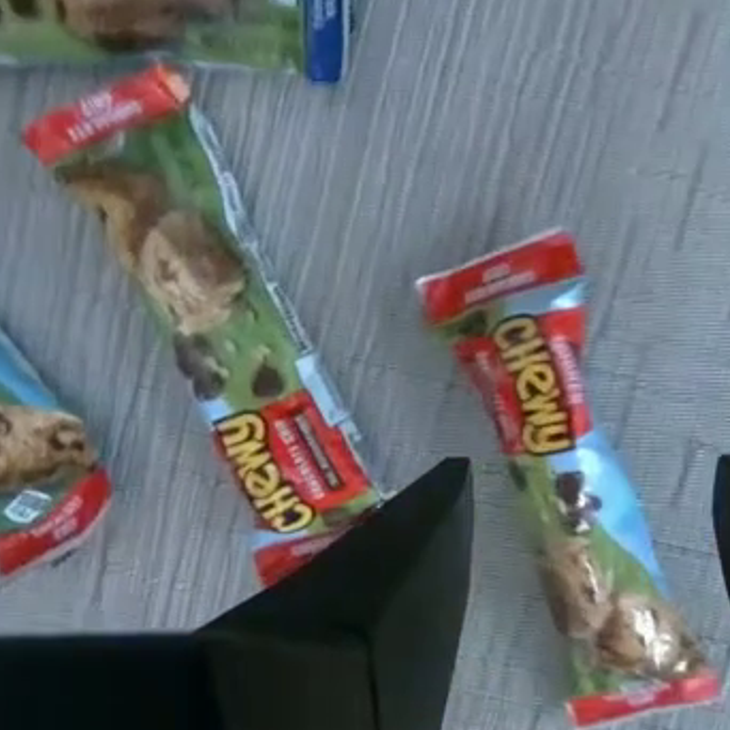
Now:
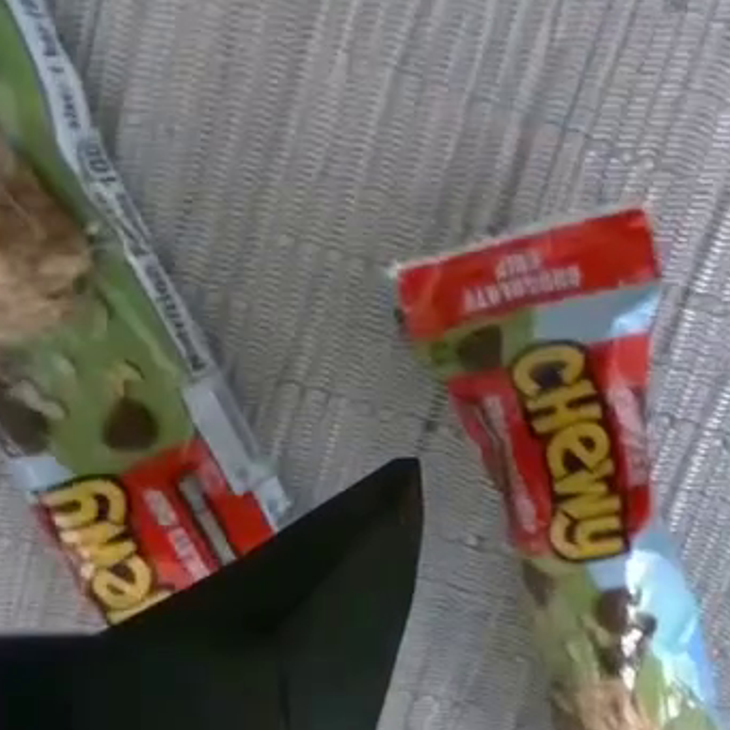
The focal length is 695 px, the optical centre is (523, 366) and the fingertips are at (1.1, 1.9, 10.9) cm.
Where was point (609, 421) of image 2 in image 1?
[554, 362]
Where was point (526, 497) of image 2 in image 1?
[506, 416]
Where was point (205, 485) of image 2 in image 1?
[311, 420]
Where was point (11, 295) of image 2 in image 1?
[203, 306]
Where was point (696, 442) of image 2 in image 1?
[633, 391]
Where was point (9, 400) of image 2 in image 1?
[201, 365]
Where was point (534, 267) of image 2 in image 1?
[506, 273]
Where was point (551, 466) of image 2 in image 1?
[519, 393]
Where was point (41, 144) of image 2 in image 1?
[219, 221]
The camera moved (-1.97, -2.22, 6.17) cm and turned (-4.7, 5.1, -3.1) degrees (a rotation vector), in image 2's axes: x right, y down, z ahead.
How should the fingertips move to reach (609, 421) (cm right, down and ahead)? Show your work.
In image 1: (554, 362)
Lens distortion: small
Corrected for the turn = (554, 362) rotated by (4.7, -5.1, 3.1) degrees = (494, 305)
Shift in y = 305 - 421 = -116 px
Pixels from centre = 305 - 366 = -61 px
Depth = (focal length × move down - pixels from centre × move ahead) / shift = (695 × (-2.22) - (-61) × 6.17) / (-116) = (-1542.9 - (-376.37)) / (-116) = -1166.53 / (-116) = 10.1 cm
Right of the camera = (x - centre x) × depth / focal length = (609 - 523) × 10.1 / 695 = 1.2 cm
Down from the camera = (y - centre y) × depth / focal length = (421 - 366) × 10.1 / 695 = 0.8 cm
From the fingertips = (right, down, depth) - fingertips = (1.2, 0.8, 10.1) - (1.1, 1.9, 10.9) = (0.1, -1.1, -0.8) cm
Would closing now pinch that exact spot? maybe
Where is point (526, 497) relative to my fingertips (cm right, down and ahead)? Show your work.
In image 1: (506, 416)
Lens distortion: small
Corrected for the turn = (506, 416) rotated by (4.7, -5.1, 3.1) degrees = (443, 356)
Shift in y = 356 - 497 = -141 px
Pixels from centre = 356 - 366 = -10 px
Depth = (focal length × move down - pixels from centre × move ahead) / shift = (695 × (-2.22) - (-10) × 6.17) / (-141) = (-1542.9 - (-61.7)) / (-141) = -1481.2 / (-141) = 10.5 cm
Right of the camera = (x - centre x) × depth / focal length = (526 - 523) × 10.5 / 695 = 0.0 cm
Down from the camera = (y - centre y) × depth / focal length = (497 - 366) × 10.5 / 695 = 2.0 cm
From the fingertips = (right, down, depth) - fingertips = (0.0, 2.0, 10.5) - (1.1, 1.9, 10.9) = (-1.1, 0.1, -0.4) cm
Would closing now pinch that exact spot? yes
